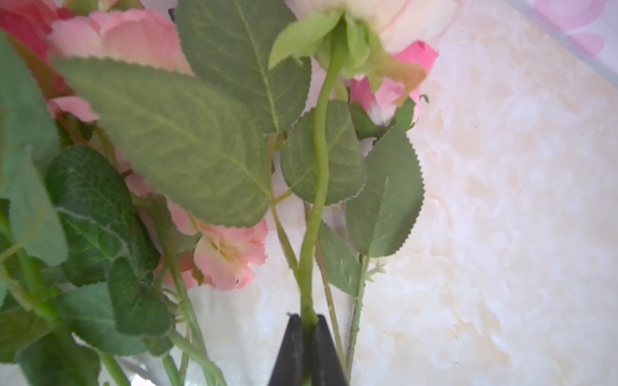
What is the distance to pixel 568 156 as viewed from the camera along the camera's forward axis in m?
0.20

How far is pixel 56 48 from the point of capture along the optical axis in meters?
0.09

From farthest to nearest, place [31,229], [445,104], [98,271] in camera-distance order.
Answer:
1. [445,104]
2. [98,271]
3. [31,229]

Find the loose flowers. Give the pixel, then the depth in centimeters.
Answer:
(227,251), 10.9 centimeters

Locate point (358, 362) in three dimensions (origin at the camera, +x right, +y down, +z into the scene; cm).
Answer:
(3.3, 10.6, 16.3)

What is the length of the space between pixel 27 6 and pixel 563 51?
359 mm

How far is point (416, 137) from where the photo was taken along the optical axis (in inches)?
7.07

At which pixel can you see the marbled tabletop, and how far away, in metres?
[511, 198], 0.192 metres

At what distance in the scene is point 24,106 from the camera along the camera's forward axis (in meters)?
0.08

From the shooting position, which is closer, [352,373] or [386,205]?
[386,205]

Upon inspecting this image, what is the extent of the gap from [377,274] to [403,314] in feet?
0.11

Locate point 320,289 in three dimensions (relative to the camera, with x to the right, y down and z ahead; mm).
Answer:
(8, 59, 160)

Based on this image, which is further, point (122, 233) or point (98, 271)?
point (98, 271)

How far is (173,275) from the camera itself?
0.371 feet

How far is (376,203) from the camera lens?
14.2cm

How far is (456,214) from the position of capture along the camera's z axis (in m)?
0.18

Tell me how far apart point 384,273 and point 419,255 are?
29 mm

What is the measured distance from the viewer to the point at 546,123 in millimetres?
202

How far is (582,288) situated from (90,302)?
0.34 meters
